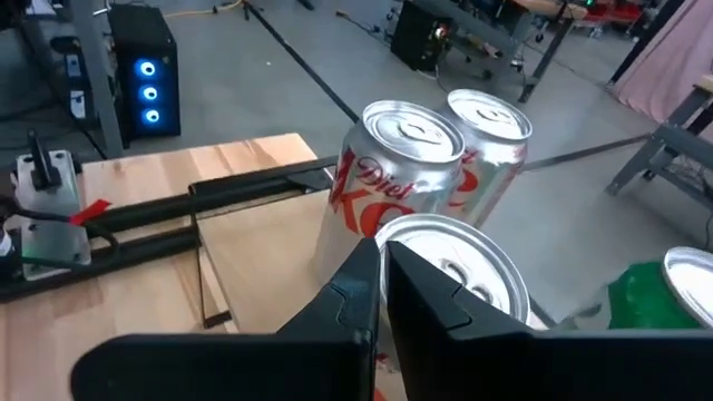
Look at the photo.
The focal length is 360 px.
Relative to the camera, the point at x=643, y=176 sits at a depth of 9 feet.
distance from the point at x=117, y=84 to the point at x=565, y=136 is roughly 10 feet
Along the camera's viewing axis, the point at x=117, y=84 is 5 feet out.
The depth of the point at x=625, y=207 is 7 feet.
